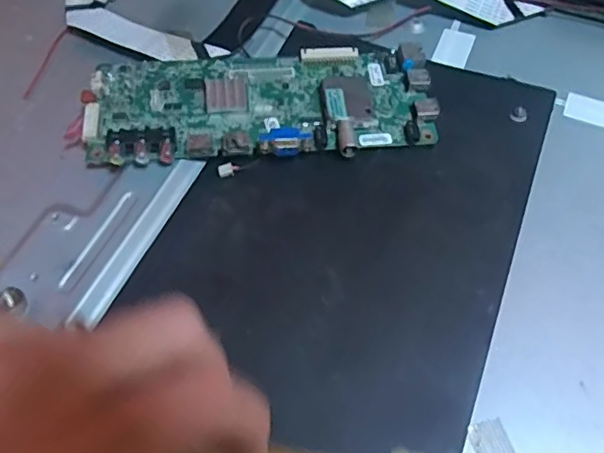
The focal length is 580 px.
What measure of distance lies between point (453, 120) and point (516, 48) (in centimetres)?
8.6

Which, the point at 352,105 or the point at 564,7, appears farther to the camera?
the point at 564,7

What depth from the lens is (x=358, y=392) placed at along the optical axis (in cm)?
27.1

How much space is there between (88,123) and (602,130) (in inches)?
12.42

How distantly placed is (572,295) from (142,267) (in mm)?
227

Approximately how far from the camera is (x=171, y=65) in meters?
0.375

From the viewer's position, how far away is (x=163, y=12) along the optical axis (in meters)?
0.425

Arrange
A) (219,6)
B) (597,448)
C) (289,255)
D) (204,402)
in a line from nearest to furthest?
(204,402) → (597,448) → (289,255) → (219,6)

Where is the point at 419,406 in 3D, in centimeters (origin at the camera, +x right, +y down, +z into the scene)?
(5.4, 8.3, 26.9)

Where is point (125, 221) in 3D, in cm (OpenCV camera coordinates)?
(-9.8, -0.3, 32.5)

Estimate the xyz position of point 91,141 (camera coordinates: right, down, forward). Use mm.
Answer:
(-121, -49, 339)

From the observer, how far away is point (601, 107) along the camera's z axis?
1.230 ft

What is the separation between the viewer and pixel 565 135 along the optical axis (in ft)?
1.184

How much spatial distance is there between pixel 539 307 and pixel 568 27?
0.742 ft

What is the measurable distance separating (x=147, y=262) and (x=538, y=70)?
0.928ft

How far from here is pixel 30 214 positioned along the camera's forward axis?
0.329 metres

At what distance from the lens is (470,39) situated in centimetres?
41.1

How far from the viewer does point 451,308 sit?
0.298 m

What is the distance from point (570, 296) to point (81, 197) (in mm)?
274

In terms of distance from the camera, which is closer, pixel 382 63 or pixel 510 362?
pixel 510 362

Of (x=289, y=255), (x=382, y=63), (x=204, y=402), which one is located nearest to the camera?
(x=204, y=402)

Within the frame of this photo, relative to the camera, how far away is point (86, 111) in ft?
1.136

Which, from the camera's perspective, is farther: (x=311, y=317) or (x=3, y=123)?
(x=3, y=123)
